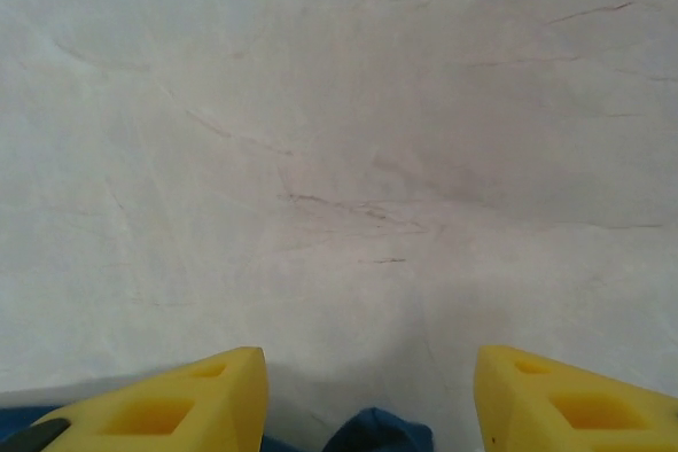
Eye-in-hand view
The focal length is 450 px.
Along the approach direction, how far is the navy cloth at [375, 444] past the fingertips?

0.019m ahead.

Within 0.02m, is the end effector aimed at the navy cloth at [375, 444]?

Nope.

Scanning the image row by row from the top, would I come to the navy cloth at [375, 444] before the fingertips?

Nope.

